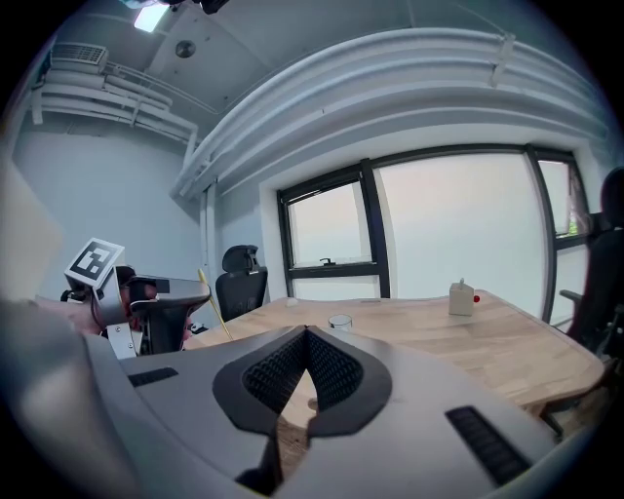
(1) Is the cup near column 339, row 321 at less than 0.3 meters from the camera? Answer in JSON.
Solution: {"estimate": false}
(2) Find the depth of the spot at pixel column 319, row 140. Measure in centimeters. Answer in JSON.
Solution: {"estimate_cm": 95.9}
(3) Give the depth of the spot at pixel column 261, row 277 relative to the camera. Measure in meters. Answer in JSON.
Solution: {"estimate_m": 1.101}
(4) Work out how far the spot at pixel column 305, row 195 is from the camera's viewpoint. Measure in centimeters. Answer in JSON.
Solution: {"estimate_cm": 132.3}
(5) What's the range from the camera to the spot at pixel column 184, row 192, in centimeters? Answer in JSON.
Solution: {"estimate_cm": 137.6}
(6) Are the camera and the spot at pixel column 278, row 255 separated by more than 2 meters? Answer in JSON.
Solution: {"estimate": false}
